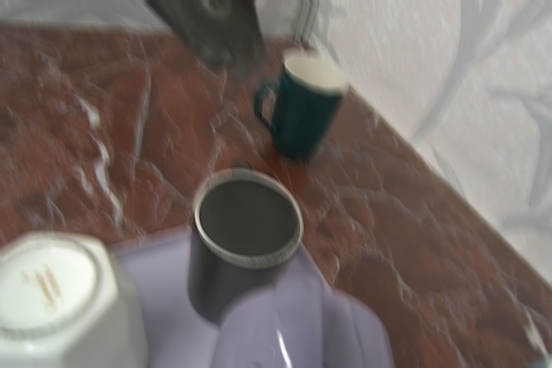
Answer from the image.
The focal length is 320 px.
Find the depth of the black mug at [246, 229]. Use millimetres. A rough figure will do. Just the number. 221
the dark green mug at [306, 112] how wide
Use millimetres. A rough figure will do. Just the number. 96
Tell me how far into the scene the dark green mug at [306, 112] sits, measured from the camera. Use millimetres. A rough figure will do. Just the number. 376
